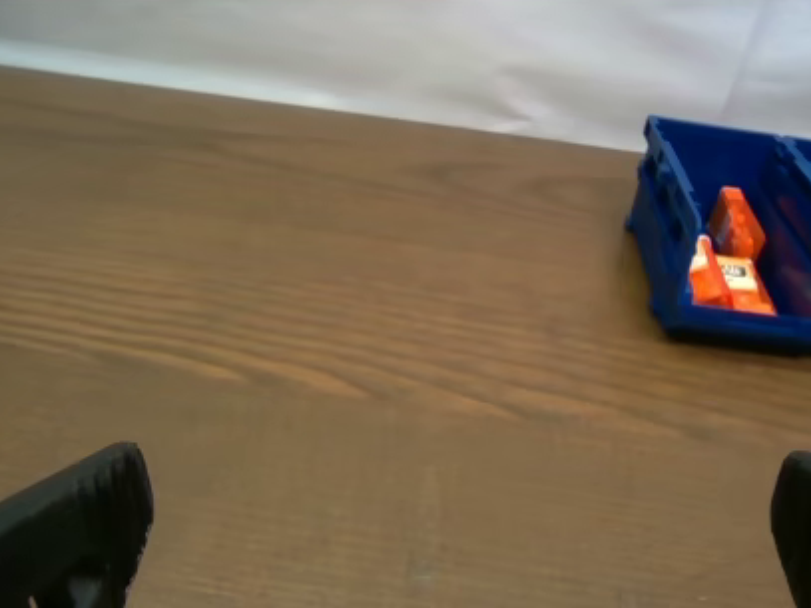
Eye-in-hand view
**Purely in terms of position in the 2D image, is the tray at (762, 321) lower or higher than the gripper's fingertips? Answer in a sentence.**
In the 2D image, the tray at (762, 321) appears higher than the gripper's fingertips.

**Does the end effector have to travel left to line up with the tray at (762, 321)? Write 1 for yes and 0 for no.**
0

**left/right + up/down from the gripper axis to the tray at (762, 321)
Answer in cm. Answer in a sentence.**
The in-plane displacement from the gripper axis to the tray at (762, 321) amounts to 16 centimetres to the right and 12 centimetres down.

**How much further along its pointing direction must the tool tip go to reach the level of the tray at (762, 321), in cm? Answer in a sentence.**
Along the gripper's pointing direction, the tray at (762, 321) lies ahead of the fingertips by 25 centimetres.

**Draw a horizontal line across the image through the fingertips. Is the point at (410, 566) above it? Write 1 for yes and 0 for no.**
0.

